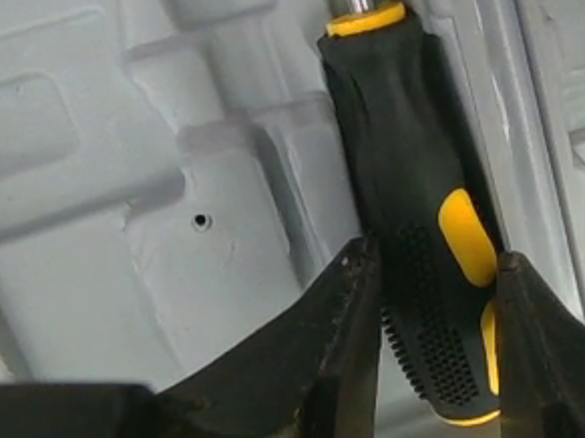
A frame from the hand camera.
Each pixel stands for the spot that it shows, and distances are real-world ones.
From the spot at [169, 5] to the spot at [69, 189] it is 3.9 centimetres.
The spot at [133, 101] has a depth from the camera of 14.7 centimetres.
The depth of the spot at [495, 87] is 13.6 centimetres.
